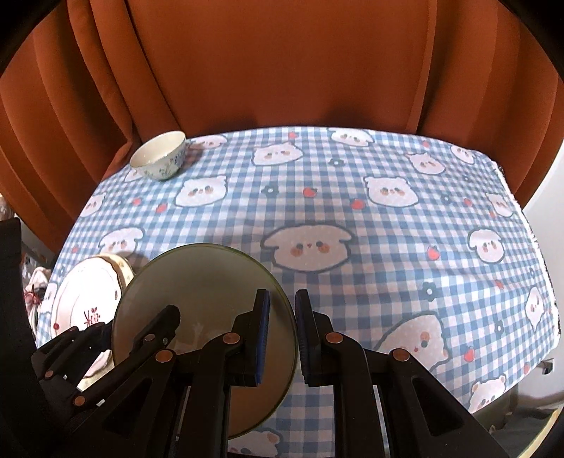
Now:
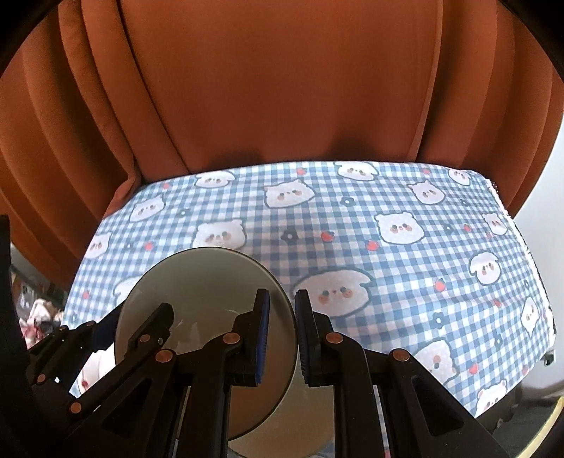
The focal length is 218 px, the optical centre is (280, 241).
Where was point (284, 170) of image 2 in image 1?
[276, 133]
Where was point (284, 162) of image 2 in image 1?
[277, 127]
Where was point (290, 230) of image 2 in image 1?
[272, 185]
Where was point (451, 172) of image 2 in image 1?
[454, 148]
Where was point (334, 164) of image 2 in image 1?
[327, 130]
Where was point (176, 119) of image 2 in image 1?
[173, 85]
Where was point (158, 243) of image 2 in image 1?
[145, 198]
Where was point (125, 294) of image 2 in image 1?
[109, 245]
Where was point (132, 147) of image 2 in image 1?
[131, 113]
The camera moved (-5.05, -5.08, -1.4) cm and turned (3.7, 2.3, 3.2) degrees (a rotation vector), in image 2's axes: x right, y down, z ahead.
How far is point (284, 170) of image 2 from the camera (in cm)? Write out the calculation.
Match in image 1: (276, 133)
Lens distortion: too large to triangulate
Depth by eye ~ 48.4 cm
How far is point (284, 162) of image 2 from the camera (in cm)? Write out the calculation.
Match in image 1: (277, 127)
Lens distortion: too large to triangulate
Depth by eye ~ 50.2 cm
